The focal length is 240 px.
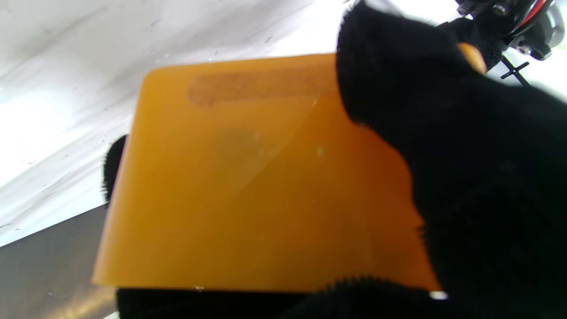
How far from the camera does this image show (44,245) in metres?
0.389

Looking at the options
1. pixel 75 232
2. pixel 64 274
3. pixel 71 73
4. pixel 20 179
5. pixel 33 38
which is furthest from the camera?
pixel 75 232

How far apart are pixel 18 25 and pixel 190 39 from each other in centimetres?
11.7

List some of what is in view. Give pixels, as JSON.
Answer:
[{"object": "plain orange wall", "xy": [248, 177]}]

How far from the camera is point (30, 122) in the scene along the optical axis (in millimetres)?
211

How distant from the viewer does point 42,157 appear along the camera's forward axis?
0.254 metres

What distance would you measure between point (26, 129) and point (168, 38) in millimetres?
153

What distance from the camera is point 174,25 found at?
0.681 feet

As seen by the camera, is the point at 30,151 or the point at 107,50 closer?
the point at 107,50

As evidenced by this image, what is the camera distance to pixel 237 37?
0.260m

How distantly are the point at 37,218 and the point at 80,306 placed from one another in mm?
149

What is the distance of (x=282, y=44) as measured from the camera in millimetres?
314

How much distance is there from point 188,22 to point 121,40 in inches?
2.20

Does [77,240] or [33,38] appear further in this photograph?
[77,240]

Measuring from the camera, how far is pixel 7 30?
0.146 m

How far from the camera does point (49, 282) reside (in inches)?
14.48

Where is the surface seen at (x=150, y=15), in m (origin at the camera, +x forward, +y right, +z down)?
(0.189, -0.104, -0.114)

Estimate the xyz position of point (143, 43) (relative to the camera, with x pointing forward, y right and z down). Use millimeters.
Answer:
(206, -119, -100)
